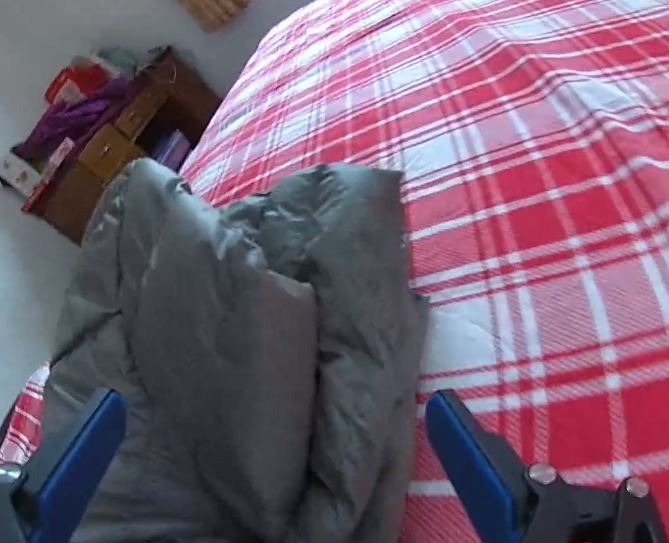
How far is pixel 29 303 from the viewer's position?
1.425 m

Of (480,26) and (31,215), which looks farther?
(31,215)

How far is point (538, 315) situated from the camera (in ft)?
0.611

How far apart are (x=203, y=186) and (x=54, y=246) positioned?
1635 mm

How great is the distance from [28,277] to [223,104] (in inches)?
56.80

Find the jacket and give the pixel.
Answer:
(233,346)

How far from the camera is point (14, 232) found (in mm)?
1418

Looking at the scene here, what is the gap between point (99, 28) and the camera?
1752 mm

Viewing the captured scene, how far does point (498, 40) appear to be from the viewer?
0.314 meters

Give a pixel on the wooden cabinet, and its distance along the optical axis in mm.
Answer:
(118, 150), 1463 mm

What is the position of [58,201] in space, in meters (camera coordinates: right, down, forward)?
(-1.245, -0.343, 1.445)

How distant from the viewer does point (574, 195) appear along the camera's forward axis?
0.678ft

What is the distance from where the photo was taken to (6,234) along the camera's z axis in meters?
1.379

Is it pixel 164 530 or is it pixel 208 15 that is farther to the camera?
pixel 208 15

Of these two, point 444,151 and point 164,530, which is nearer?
point 164,530

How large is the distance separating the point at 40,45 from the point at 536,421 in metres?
2.835

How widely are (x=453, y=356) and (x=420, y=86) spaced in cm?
26.8

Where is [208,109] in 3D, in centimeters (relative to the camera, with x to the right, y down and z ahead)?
(-70.4, -95.9, 206.2)

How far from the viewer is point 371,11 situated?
0.606 m
